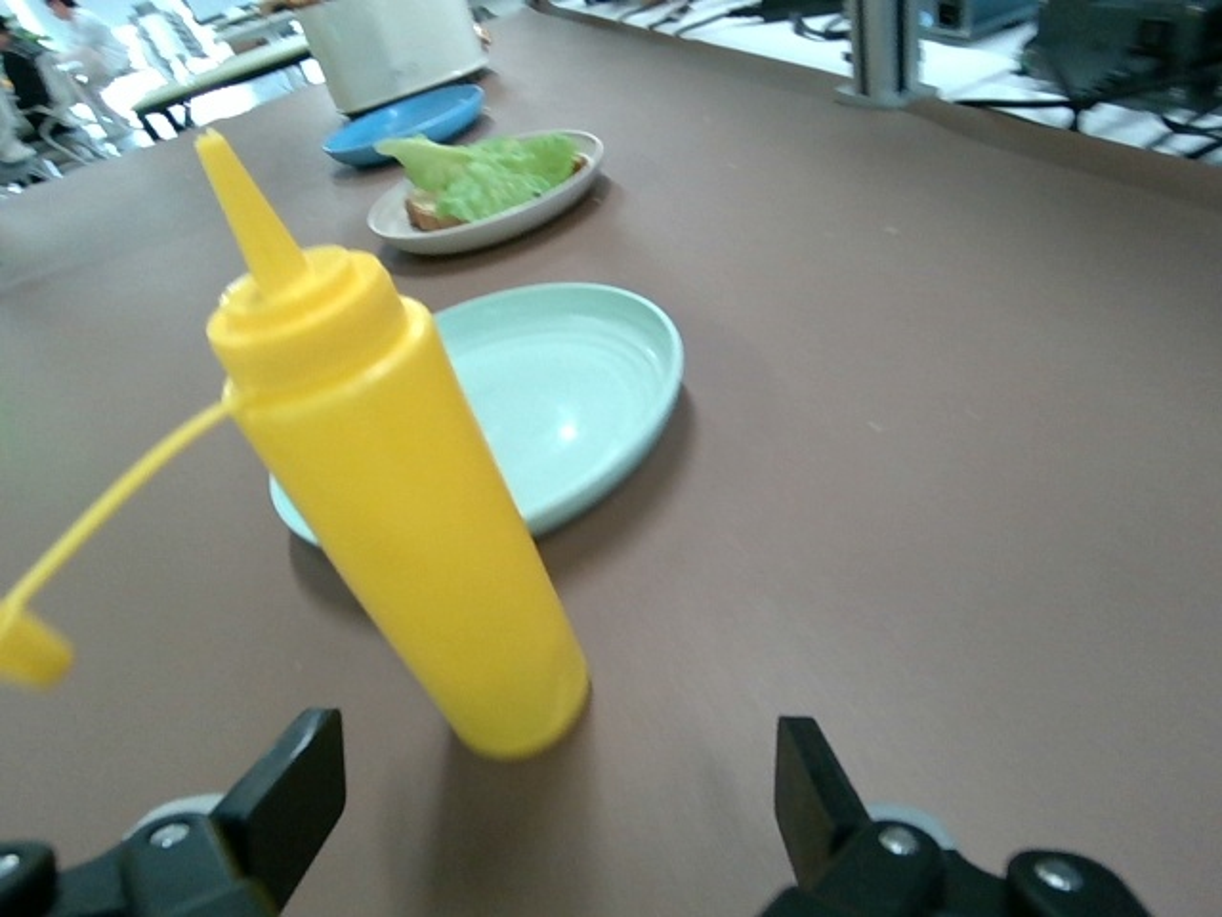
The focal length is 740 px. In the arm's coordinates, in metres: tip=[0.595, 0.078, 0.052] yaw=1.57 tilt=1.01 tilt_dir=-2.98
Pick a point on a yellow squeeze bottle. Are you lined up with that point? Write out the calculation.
Yellow squeeze bottle: pixel (346, 396)
Spot straight below the gripper: (630, 836)
Error right in the image ≈ -0.021 m
Error up in the image ≈ 0.029 m
Image right, in the arm's axes = (cos(yaw), sin(yaw)) = (cos(1.57), sin(1.57)) = (0.001, 1.000)
Image up, in the arm's axes = (-sin(yaw), cos(yaw)) = (-1.000, 0.001)
Move = error right × image right + error up × image up = -0.021 × (0.001, 1.000) + 0.029 × (-1.000, 0.001) = (-0.029, -0.021) m
Goal = tip + move = (0.595, 0.078) + (-0.029, -0.021) = (0.566, 0.057) m
Length of the move = √((-0.029)² + (-0.021)²) = 0.036 m
Lined up (within 0.02 m)? 0.036 ≥ 0.02, so no
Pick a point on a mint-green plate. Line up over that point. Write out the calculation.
Mint-green plate: pixel (569, 367)
Spot straight below the gripper: (630, 836)
Error right in the image ≈ -0.023 m
Error up in the image ≈ 0.233 m
Image right, in the arm's axes = (cos(yaw), sin(yaw)) = (cos(1.57), sin(1.57)) = (0.001, 1.000)
Image up, in the arm's axes = (-sin(yaw), cos(yaw)) = (-1.000, 0.001)
Move = error right × image right + error up × image up = -0.023 × (0.001, 1.000) + 0.233 × (-1.000, 0.001) = (-0.233, -0.023) m
Goal = tip + move = (0.595, 0.078) + (-0.233, -0.023) = (0.362, 0.055) m
Length of the move = √((-0.233)² + (-0.023)²) = 0.234 m
Lined up before moving (within 0.02 m)? 0.234 ≥ 0.02, so no
